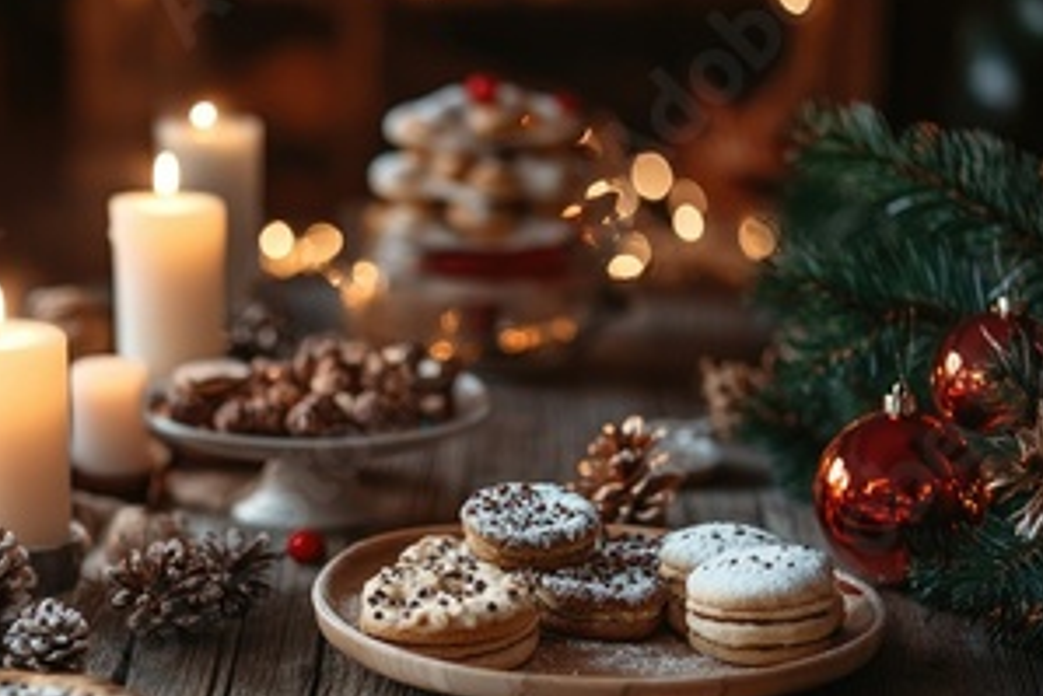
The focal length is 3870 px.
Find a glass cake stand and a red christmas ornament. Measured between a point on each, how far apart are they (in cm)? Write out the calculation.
Glass cake stand: pixel (320, 463), depth: about 188.6 cm
Red christmas ornament: pixel (894, 487), depth: about 174.7 cm
Gap in the image plane: about 25.8 cm
Depth gap = 188.6 - 174.7 = 13.9 cm
Straight-line distance = sqrt(gap in the image plane^2 + depth gap^2) = sqrt(25.8^2 + 13.9^2) = 29.3 cm
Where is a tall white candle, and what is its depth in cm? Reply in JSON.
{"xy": [1, 421], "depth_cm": 177.8}
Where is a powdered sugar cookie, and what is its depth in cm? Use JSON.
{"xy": [764, 603], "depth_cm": 162.1}
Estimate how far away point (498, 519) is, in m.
1.69
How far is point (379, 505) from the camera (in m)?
1.94
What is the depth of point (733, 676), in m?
1.60
